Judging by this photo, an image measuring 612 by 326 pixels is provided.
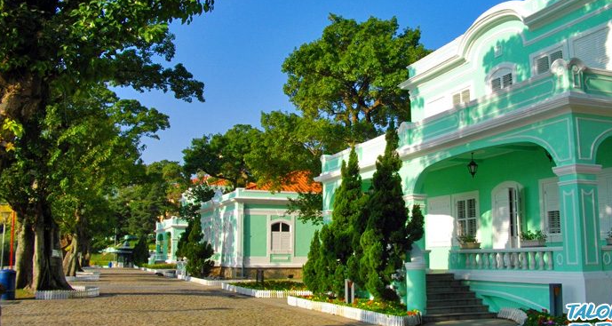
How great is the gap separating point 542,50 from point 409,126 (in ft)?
12.9

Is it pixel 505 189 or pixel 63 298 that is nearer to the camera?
pixel 505 189

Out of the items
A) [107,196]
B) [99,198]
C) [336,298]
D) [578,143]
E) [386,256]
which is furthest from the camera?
[107,196]

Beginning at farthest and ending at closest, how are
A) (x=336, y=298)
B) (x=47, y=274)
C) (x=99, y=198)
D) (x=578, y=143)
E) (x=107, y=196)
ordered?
(x=107, y=196), (x=99, y=198), (x=47, y=274), (x=336, y=298), (x=578, y=143)

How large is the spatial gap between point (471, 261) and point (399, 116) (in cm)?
919

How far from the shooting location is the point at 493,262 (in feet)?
42.4

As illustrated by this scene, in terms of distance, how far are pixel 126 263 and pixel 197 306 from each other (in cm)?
5006

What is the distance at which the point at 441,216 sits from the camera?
686 inches

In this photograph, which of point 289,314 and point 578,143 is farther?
point 289,314

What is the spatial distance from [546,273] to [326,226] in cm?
592

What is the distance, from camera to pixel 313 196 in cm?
2191

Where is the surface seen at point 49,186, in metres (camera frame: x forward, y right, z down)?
(18.45, -8.36, 0.78)

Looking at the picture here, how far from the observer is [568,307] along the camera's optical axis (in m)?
10.0

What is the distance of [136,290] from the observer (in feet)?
74.8

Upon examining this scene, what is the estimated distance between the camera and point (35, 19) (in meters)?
6.69

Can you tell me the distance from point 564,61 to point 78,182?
15.2 m

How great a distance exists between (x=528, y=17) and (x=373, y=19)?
796 centimetres

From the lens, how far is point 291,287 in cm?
2105

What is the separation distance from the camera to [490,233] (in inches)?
603

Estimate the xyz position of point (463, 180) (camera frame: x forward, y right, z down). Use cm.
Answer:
(1659, 465, 53)

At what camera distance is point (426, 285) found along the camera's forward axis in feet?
44.3

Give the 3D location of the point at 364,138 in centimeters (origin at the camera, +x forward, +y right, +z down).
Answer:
(2012, 210, -89)

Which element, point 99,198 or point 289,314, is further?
point 99,198
